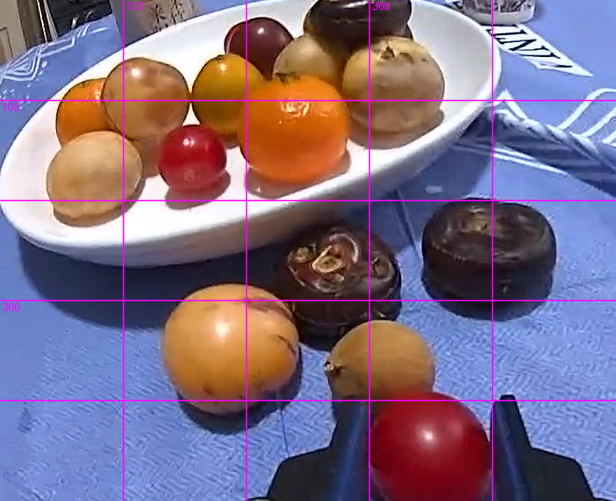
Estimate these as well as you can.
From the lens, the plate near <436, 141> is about one hundred seventy-nine millimetres away.
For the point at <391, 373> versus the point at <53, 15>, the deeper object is the point at <53, 15>.
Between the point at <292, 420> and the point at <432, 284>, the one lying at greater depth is the point at <432, 284>.
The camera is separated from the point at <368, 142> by two hundred thirty-seven millimetres.
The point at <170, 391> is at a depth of one hundred sixty-nine millimetres.
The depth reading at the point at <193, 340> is one hundred forty-eight millimetres.
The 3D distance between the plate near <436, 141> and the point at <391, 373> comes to eighty-five millimetres.
